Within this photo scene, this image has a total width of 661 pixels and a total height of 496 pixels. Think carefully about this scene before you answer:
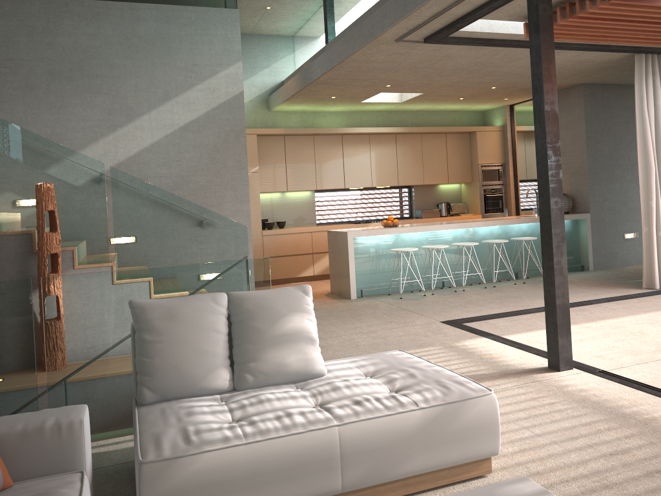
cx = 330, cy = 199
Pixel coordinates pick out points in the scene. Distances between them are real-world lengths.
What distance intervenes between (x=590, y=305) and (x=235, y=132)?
4.63 meters

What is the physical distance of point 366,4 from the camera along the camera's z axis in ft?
23.5

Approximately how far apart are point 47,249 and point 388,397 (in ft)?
11.7

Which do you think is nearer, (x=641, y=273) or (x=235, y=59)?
(x=235, y=59)

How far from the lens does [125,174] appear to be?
17.7 ft

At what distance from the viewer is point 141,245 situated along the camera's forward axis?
544 cm

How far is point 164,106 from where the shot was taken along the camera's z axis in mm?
6818

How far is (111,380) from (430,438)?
1922mm

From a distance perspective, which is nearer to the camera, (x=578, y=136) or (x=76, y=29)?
(x=76, y=29)

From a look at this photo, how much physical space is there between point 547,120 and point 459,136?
268 inches

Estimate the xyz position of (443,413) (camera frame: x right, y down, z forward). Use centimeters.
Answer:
(50, 94, 252)

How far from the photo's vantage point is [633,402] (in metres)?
3.45

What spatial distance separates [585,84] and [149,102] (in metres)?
6.60

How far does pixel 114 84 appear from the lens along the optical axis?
6.63m

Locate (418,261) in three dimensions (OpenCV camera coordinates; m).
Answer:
(1.25, 0.87, 8.12)

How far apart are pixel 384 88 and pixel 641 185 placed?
12.1 ft

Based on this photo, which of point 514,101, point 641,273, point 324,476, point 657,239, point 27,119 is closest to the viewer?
point 324,476

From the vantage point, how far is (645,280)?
23.4ft

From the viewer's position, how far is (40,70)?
6370 mm

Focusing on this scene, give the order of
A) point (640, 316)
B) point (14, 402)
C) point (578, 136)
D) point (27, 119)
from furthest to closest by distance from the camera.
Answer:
point (578, 136), point (27, 119), point (640, 316), point (14, 402)

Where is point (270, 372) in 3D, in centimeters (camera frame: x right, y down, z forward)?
(-30, 87, 289)

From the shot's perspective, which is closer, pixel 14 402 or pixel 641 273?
pixel 14 402

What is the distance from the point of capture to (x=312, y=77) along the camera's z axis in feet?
25.3
